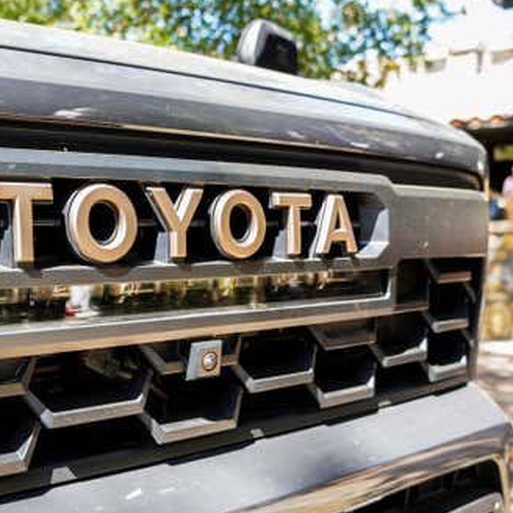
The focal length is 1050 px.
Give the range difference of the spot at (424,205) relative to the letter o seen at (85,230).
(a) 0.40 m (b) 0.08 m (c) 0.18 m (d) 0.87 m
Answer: a
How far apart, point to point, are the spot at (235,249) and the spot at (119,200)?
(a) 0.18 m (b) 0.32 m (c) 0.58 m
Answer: a
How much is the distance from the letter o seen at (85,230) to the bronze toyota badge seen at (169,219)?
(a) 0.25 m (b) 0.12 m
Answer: b
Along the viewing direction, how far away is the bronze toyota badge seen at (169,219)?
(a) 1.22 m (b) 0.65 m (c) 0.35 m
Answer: a
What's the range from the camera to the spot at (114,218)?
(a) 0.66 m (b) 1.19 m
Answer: b
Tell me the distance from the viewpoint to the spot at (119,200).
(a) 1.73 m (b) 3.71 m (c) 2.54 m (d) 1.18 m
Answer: d
